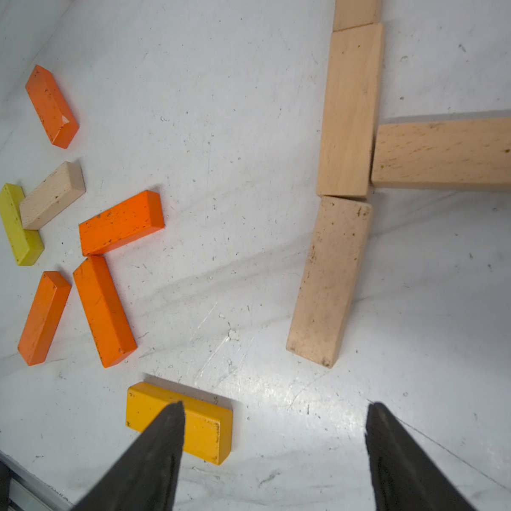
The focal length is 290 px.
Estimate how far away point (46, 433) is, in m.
0.296
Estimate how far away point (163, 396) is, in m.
0.217
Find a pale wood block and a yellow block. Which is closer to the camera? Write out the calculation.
Pale wood block: pixel (343, 217), depth ≈ 16.1 cm
Yellow block: pixel (26, 240), depth ≈ 30.1 cm
Depths: 16.1 < 30.1
Closer: pale wood block
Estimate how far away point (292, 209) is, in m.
0.190
